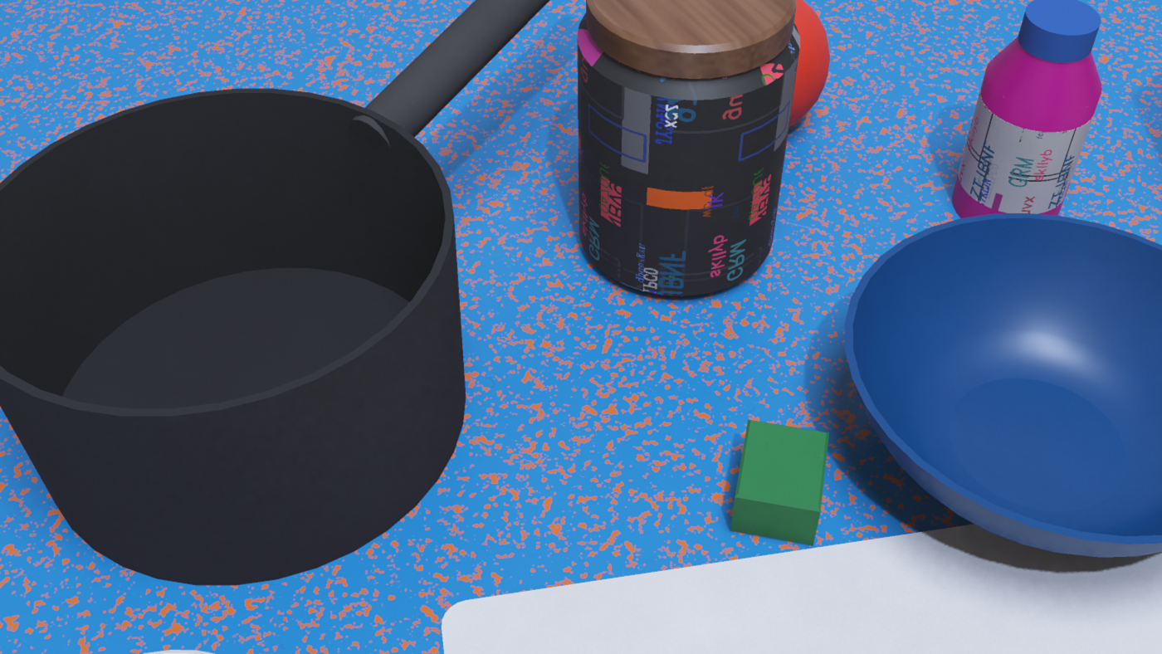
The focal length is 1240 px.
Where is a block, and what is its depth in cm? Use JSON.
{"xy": [780, 482], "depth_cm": 44.2}
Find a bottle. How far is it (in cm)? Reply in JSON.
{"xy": [1032, 114], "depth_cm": 52.0}
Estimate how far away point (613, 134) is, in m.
0.487
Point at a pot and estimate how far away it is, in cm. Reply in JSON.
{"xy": [240, 303], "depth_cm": 53.5}
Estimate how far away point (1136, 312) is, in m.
0.493
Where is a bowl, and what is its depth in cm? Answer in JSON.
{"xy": [1021, 376], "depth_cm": 50.0}
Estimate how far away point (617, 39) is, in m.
0.461
